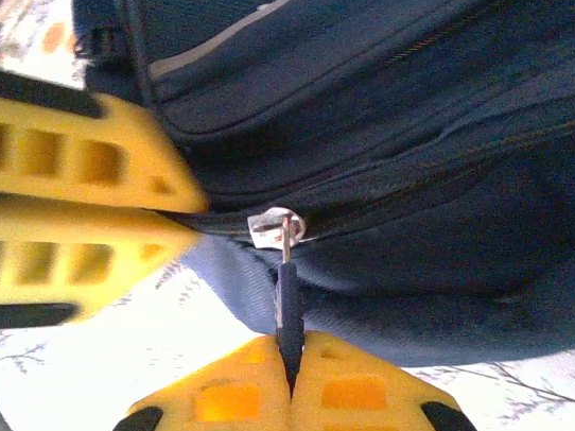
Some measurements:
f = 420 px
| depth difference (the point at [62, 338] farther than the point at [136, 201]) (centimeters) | 18.5 |
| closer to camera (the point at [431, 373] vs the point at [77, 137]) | point at [77, 137] |
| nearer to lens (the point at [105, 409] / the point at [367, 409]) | point at [367, 409] |
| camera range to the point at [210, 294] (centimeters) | 23.8 |
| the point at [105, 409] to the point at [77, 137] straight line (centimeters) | 21.8 |
